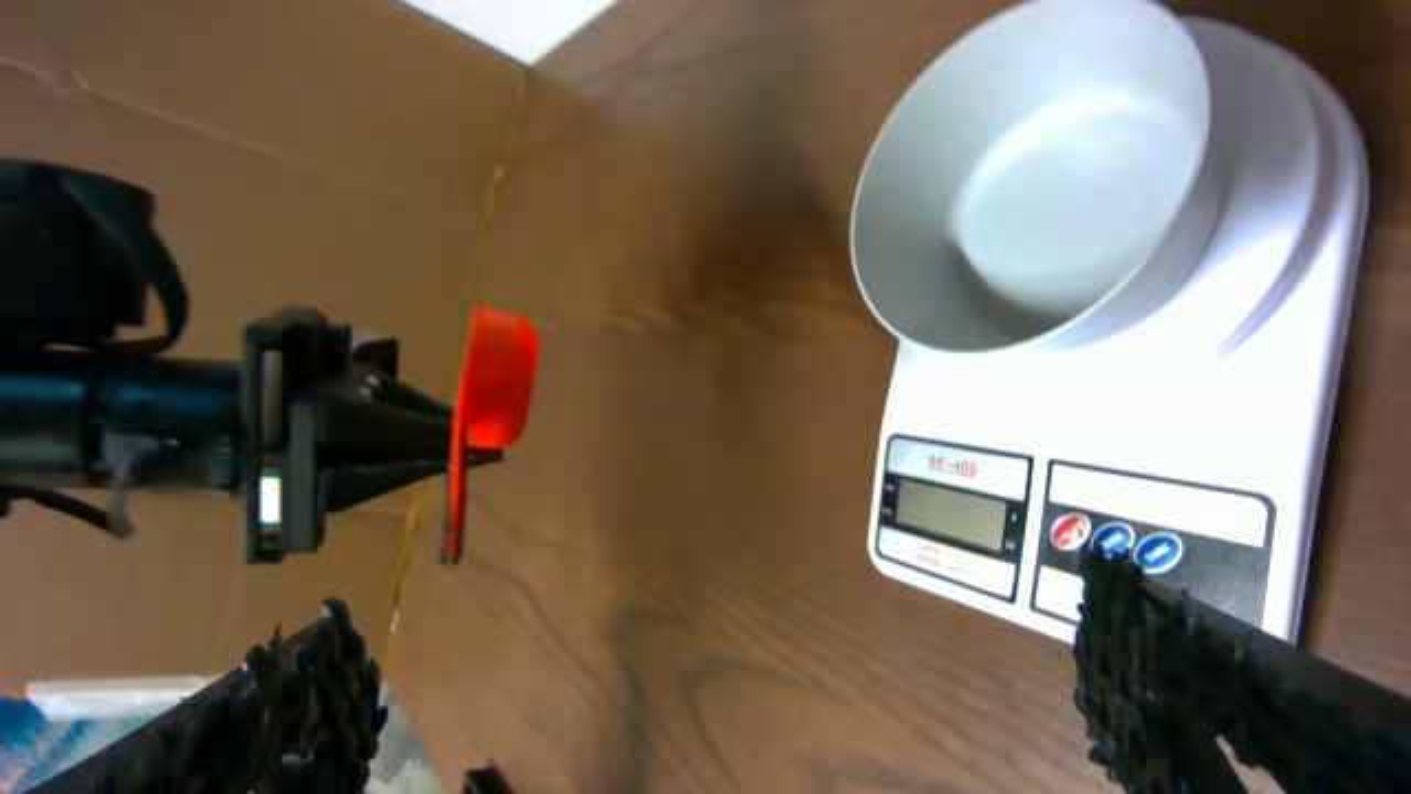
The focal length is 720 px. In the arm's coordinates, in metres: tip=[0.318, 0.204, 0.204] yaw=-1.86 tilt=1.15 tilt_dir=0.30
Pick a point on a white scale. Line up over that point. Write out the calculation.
White scale: at (1134, 444)
Spot straight below the gripper: (1247, 697)
Error right in the picture: about -0.004 m
Error up in the picture: about 0.077 m
Picture right, in the arm's axes = (cos(yaw), sin(yaw)) = (cos(-1.86), sin(-1.86)) = (-0.285, -0.958)
Picture up, in the arm's axes = (-sin(yaw), cos(yaw)) = (0.958, -0.285)
Move = error right * picture right + error up * picture up = -0.004 * (-0.285, -0.958) + 0.077 * (0.958, -0.285) = (0.075, -0.018) m
New position = tip + move = (0.318, 0.204) + (0.075, -0.018) = (0.393, 0.186) m
Length of the move = sqrt(0.075^2 + (-0.018)^2) = 0.077 m
Lined up to begin with (within 0.02 m)? 0.077 >= 0.02, so no
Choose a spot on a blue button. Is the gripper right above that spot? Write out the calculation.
Blue button: at (1158, 550)
Spot straight below the gripper: (1247, 697)
Error right in the picture: about -0.007 m
Error up in the picture: about 0.043 m
Picture right, in the arm's axes = (cos(yaw), sin(yaw)) = (cos(-1.86), sin(-1.86)) = (-0.285, -0.958)
Picture up, in the arm's axes = (-sin(yaw), cos(yaw)) = (0.958, -0.285)
Move = error right * picture right + error up * picture up = -0.007 * (-0.285, -0.958) + 0.043 * (0.958, -0.285) = (0.043, -0.006) m
New position = tip + move = (0.318, 0.204) + (0.043, -0.006) = (0.361, 0.198) m
Length of the move = sqrt(0.043^2 + (-0.006)^2) = 0.043 m
Lined up (within 0.02 m)? 0.043 >= 0.02, so no
